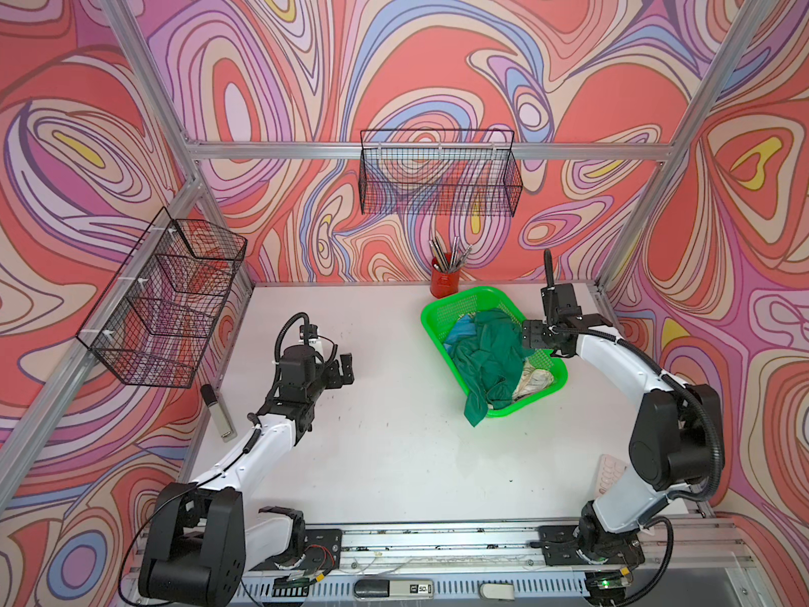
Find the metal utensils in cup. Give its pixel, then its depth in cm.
(447, 263), 118.1 cm
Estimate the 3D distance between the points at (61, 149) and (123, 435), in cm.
51.8
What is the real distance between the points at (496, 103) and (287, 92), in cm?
48.5
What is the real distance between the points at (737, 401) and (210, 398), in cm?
117.8
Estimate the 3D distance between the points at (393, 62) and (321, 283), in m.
0.69
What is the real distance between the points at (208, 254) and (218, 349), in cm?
27.5
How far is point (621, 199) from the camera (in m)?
1.05
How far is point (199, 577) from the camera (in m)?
0.40
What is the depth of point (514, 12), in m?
0.75
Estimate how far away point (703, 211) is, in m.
0.85
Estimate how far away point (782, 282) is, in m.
0.67
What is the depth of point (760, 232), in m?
0.71
